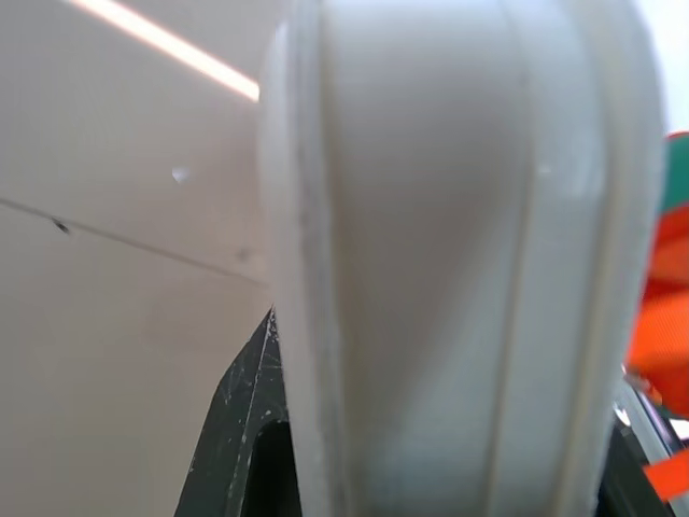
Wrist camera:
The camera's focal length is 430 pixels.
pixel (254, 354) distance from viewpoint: 0.07 meters
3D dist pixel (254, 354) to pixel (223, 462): 0.02 meters
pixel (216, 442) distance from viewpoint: 0.06 meters
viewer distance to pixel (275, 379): 0.07 meters
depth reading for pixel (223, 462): 0.06 meters
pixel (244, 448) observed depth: 0.06 meters
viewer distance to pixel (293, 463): 0.06 meters
